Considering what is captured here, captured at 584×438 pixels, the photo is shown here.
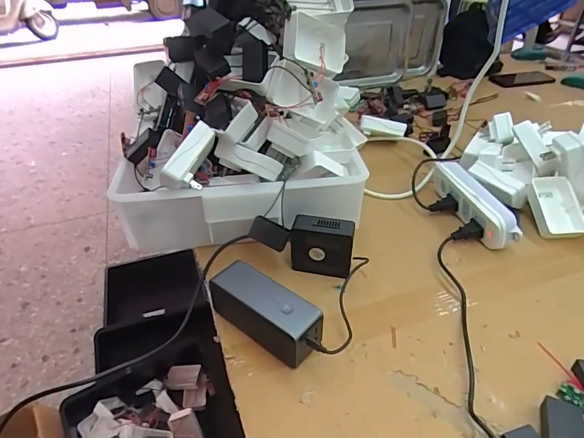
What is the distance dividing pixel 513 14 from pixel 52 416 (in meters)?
2.720

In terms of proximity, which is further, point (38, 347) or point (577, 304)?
point (38, 347)

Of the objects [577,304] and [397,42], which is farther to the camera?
[397,42]

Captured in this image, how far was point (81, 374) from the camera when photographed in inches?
47.72

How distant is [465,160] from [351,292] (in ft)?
1.121

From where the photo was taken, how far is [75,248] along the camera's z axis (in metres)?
1.646

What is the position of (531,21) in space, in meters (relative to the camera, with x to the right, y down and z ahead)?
(1.377, -1.133, 2.340)

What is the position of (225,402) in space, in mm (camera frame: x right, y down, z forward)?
(-162, 443, 962)

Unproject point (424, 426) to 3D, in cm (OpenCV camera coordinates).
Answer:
(12.1, 19.1, 37.2)

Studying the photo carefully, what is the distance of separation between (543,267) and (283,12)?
1.552 ft

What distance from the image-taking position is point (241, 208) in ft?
1.663

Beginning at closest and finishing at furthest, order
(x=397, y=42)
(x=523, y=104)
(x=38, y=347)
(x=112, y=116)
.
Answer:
(x=523, y=104) → (x=397, y=42) → (x=38, y=347) → (x=112, y=116)

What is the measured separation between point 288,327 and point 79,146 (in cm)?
233.2

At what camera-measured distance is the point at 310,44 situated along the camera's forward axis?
21.76 inches

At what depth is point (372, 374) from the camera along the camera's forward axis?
1.359 feet

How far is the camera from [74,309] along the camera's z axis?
1.393m

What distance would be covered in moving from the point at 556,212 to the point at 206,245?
50.9 cm

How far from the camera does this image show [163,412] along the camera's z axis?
882 mm

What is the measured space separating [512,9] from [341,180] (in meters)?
2.246

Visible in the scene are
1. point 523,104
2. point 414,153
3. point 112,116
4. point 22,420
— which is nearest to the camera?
point 414,153

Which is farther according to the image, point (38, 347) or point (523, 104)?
point (38, 347)

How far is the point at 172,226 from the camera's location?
0.545 m

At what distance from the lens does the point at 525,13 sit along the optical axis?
2.239 m
